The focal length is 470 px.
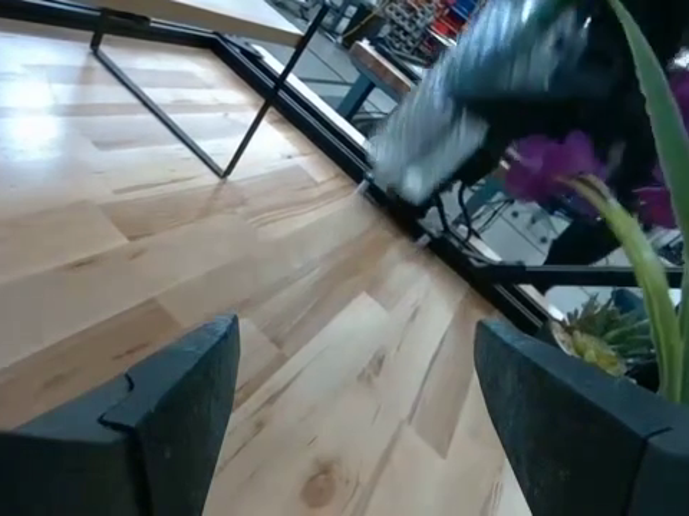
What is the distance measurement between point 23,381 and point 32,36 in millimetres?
369

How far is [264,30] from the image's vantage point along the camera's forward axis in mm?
329

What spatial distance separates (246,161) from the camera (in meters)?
0.505

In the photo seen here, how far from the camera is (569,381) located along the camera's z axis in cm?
7.6

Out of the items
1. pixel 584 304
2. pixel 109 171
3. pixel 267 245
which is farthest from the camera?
pixel 584 304

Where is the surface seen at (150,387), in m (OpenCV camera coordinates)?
(-0.029, 0.019, 0.067)

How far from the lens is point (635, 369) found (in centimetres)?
53.9

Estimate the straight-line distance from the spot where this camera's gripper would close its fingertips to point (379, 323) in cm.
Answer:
33.0

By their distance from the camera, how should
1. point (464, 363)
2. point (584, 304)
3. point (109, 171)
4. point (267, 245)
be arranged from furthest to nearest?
point (584, 304) > point (464, 363) > point (267, 245) > point (109, 171)

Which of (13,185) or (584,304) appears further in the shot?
(584,304)

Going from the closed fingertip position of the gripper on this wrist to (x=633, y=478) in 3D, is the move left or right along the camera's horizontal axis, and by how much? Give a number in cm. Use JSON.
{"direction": "right", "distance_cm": 3.4}

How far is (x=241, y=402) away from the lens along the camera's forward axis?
0.279 metres

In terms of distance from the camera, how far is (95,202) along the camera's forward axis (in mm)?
321

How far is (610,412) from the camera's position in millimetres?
67

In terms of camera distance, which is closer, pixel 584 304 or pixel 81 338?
pixel 81 338

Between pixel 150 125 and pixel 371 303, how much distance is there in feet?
0.895

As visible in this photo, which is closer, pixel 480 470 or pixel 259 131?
pixel 480 470

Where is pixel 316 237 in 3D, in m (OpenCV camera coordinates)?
(-0.030, -0.021, 0.480)

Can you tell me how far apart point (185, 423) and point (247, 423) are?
0.213m

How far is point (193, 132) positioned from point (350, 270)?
8.57 inches

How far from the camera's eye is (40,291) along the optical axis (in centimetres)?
24.7

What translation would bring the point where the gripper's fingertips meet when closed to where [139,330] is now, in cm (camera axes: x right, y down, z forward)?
(-12.6, 2.3, 16.0)

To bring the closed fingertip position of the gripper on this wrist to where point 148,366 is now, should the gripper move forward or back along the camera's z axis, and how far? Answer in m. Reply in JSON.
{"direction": "back", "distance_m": 0.035}

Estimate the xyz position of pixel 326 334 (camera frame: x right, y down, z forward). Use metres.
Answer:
(-0.015, 0.062, 0.377)

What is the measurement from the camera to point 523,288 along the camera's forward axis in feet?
2.159

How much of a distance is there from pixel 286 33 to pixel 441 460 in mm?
345

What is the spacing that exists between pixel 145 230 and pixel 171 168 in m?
0.096
